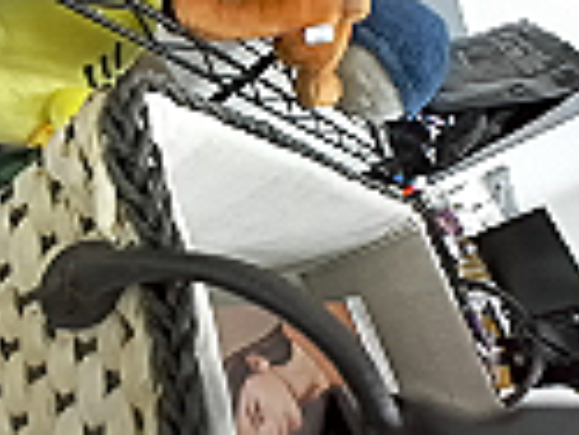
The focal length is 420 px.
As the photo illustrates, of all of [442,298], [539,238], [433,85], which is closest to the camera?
[442,298]

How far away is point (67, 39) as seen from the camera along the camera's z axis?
0.387 metres

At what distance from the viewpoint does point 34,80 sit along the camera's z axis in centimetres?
39.4

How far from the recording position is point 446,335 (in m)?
0.375

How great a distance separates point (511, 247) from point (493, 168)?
1.944 feet

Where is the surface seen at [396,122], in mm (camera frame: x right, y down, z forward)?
(139, -124, 550)

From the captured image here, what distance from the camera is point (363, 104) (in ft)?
1.610

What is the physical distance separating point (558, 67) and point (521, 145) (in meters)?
1.776

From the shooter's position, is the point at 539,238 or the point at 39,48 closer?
the point at 39,48

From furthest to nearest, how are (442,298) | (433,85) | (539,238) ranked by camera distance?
(539,238), (433,85), (442,298)

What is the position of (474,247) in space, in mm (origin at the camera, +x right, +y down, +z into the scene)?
(912, 150, 2067)

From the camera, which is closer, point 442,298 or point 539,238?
point 442,298

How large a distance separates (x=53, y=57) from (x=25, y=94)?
4.7cm

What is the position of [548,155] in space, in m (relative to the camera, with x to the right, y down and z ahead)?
(1.482, -0.357, 2.421)

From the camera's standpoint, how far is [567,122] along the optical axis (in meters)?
1.983

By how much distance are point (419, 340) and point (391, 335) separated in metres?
0.025

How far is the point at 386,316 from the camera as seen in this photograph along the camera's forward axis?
1.284 ft

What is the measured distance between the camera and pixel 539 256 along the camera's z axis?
1.872 meters

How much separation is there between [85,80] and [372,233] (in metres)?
0.322

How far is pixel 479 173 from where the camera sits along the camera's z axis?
93.57 inches

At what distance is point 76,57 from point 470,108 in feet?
1.480

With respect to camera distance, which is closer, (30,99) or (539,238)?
(30,99)

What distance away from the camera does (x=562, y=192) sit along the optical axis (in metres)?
3.642
